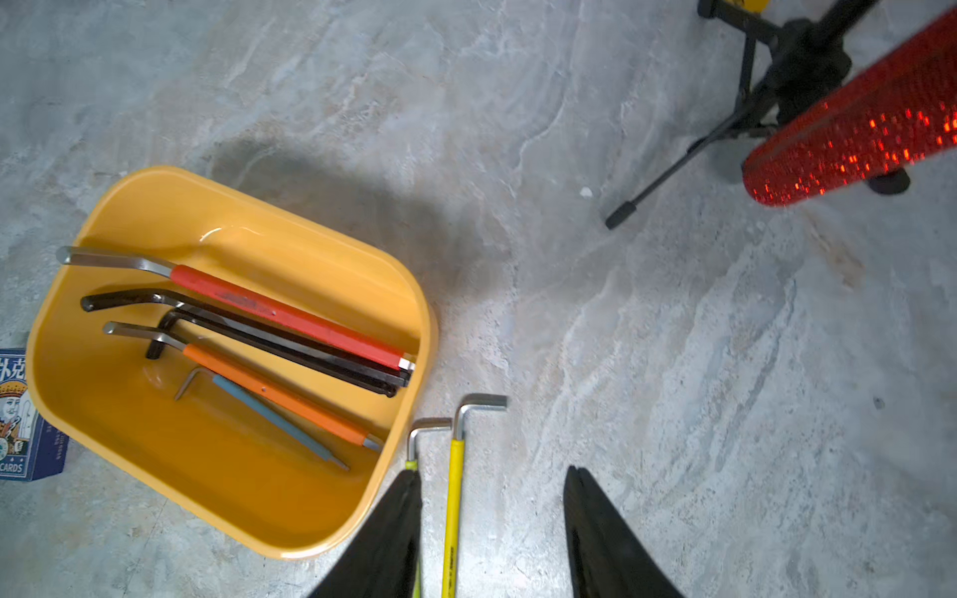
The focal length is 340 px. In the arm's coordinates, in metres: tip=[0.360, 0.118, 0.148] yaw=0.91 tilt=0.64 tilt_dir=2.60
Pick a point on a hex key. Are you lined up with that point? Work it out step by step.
Hex key: pixel (280, 337)
Where the gripper would land if it went straight down: (503, 410)
Gap right in the picture ≈ -0.161 m
Gap up in the picture ≈ 0.046 m
Picture right, in the arm's axes = (cos(yaw), sin(yaw)) = (cos(0.91), sin(0.91)) = (0.614, 0.790)
Picture up, in the arm's axes = (-sin(yaw), cos(yaw)) = (-0.790, 0.614)
Move = gap right × picture right + gap up × picture up = -0.161 × (0.614, 0.790) + 0.046 × (-0.790, 0.614) = (-0.135, -0.099) m
Target = tip + move = (0.360, 0.118) + (-0.135, -0.099) = (0.225, 0.019) m
Length of the move = √((-0.135)² + (-0.099)²) = 0.167 m
Lined up (within 0.02 m)? 0.167 ≥ 0.02, so no
